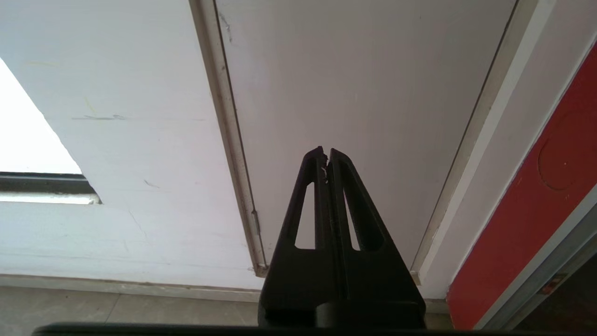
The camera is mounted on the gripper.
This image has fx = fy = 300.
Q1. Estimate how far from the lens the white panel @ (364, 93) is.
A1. The camera sees the white panel @ (364, 93) at a depth of 61.1 centimetres.

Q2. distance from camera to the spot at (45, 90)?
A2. Seen from the camera, the spot at (45, 90) lies at a depth of 63.4 centimetres.

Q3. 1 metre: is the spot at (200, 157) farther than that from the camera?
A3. No.

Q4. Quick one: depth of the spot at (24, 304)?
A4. The distance between the lens and the spot at (24, 304) is 121.9 centimetres.

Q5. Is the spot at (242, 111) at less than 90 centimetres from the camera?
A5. Yes.

